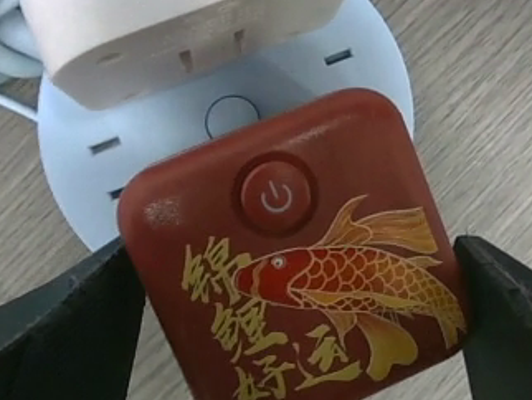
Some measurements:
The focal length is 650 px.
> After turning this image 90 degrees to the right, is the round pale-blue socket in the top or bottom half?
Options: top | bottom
bottom
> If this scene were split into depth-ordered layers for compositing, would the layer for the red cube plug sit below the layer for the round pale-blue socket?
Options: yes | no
no
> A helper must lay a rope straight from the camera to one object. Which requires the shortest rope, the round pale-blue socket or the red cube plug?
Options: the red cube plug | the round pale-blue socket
the red cube plug
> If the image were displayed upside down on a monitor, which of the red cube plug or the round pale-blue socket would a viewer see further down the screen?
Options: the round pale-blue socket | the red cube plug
the round pale-blue socket
